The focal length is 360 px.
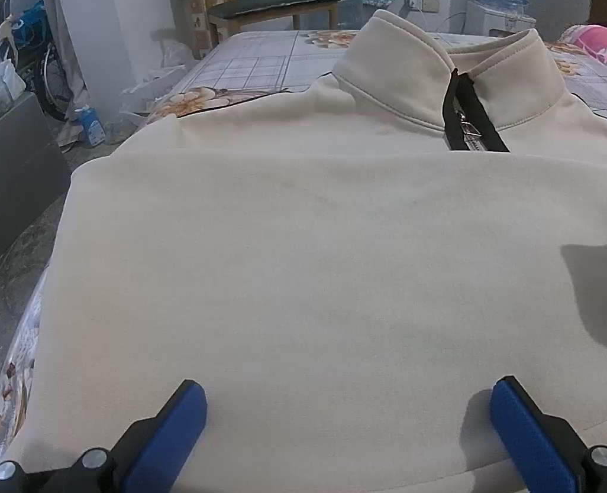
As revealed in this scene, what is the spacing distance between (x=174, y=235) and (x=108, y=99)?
159.0cm

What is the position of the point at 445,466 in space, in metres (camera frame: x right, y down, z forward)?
(0.039, 0.062, 0.084)

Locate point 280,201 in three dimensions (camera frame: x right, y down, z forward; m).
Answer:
(-0.011, -0.021, 0.166)

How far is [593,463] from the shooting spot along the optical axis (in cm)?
4.9

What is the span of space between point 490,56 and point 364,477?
0.277 meters

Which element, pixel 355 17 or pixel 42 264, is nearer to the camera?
pixel 42 264

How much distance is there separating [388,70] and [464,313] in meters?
0.169

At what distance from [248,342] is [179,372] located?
0.027 meters

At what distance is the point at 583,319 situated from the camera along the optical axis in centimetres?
10.9

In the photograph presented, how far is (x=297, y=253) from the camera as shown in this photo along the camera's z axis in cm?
14.5

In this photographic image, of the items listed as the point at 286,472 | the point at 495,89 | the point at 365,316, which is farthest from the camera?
the point at 495,89

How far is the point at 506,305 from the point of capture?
117 mm

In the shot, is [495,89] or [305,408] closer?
[305,408]

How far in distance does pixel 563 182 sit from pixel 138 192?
223mm

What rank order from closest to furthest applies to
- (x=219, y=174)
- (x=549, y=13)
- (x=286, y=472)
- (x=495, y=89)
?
(x=286, y=472) → (x=219, y=174) → (x=495, y=89) → (x=549, y=13)

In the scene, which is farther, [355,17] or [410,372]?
[355,17]

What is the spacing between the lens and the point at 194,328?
0.127 m

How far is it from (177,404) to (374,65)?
22.0cm

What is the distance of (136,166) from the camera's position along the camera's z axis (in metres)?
0.189

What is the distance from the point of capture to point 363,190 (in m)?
0.166

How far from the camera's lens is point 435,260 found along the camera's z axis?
134mm

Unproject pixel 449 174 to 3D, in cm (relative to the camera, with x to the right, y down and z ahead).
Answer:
(7.1, -3.7, 16.7)

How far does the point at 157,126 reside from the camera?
22.0 centimetres
